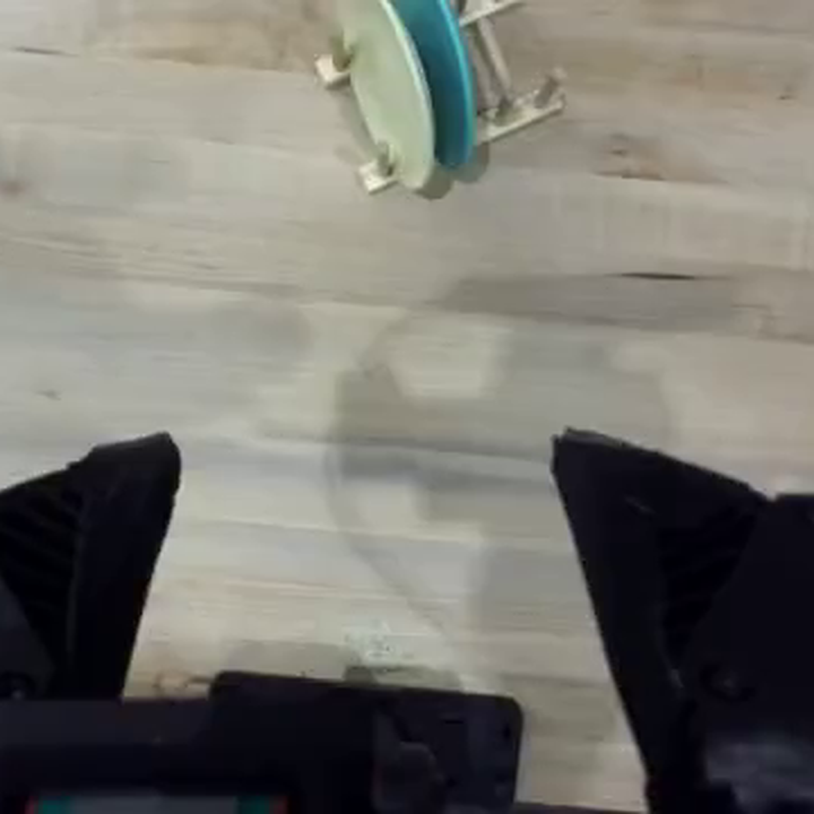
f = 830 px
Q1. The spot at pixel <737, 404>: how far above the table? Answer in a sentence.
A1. Relative to the table, the height of the spot at pixel <737, 404> is 0 mm.

